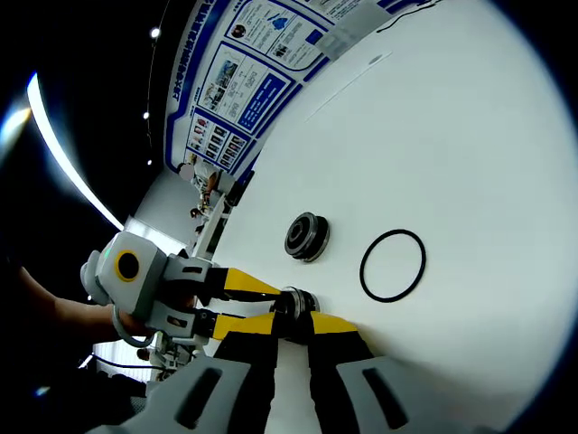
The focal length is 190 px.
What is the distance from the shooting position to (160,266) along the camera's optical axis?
148mm

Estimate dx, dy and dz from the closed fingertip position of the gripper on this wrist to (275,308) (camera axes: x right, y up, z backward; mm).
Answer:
(-17, -3, -9)

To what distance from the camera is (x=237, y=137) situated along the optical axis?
2.769 m

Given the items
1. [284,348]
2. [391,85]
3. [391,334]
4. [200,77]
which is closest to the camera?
[391,334]

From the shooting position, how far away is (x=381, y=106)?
6.99 inches

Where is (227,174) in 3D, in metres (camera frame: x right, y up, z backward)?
(-0.851, 0.630, -2.330)

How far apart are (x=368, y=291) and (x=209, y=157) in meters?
3.889

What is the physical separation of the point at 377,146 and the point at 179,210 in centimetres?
474.6

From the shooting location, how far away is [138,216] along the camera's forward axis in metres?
3.505

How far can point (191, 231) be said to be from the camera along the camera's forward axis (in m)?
4.055

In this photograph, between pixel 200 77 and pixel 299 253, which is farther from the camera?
pixel 200 77

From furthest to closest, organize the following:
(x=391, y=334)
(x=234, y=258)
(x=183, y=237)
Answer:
1. (x=183, y=237)
2. (x=234, y=258)
3. (x=391, y=334)

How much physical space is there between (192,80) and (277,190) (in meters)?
2.760

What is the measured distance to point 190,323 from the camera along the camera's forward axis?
0.122 m

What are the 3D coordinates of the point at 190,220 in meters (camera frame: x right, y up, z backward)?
(-2.424, 0.078, -4.067)

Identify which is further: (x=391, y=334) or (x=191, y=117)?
(x=191, y=117)

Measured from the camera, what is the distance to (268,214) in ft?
1.045

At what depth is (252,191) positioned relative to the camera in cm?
55.0

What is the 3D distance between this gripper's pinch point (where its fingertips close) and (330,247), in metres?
0.056

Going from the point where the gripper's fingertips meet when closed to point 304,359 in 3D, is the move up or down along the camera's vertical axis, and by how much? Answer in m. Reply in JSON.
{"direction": "down", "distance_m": 0.034}

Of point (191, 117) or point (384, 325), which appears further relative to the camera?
point (191, 117)

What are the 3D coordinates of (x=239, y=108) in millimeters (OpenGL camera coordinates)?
(-729, 1594, -2224)

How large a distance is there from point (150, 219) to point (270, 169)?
15.076ft

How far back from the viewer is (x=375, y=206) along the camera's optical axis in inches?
5.08

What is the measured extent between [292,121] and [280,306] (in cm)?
61.9

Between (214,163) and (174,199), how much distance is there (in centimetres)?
152.1

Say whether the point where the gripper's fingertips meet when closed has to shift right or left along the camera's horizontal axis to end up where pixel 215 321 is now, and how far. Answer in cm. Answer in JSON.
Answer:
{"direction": "left", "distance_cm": 6.6}
